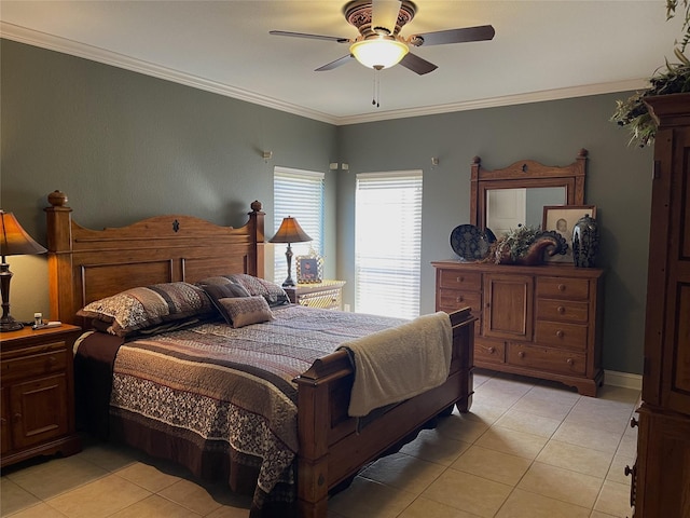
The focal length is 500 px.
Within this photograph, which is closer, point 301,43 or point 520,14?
point 520,14

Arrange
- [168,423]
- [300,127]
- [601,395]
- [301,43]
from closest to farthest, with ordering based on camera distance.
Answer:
1. [168,423]
2. [301,43]
3. [601,395]
4. [300,127]

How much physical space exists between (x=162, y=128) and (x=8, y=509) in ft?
9.35

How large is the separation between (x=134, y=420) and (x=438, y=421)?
6.78 feet

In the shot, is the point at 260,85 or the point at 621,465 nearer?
the point at 621,465

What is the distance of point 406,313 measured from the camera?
5820mm

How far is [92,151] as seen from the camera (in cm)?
369

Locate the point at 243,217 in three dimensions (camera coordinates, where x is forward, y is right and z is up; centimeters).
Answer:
(494, -100, 41)

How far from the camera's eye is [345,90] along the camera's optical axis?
4.69 m

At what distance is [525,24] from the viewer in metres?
3.04

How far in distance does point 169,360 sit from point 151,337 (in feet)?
1.65

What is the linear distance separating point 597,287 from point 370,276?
2.59 meters

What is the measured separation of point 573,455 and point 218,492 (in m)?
2.18

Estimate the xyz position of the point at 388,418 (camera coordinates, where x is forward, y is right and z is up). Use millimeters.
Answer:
(2879, 250, -911)

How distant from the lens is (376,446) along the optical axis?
279 cm

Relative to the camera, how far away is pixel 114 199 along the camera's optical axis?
3.84m

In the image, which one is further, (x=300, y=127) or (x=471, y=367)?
(x=300, y=127)

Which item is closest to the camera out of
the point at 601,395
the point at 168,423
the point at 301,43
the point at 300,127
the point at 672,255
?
the point at 672,255

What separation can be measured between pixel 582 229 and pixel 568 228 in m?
0.31

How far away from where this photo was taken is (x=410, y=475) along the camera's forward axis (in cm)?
294

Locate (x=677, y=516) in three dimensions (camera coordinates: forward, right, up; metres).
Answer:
(1.74, 1.15, -0.89)

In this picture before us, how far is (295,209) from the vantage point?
5.64 metres

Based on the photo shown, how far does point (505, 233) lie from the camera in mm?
5031
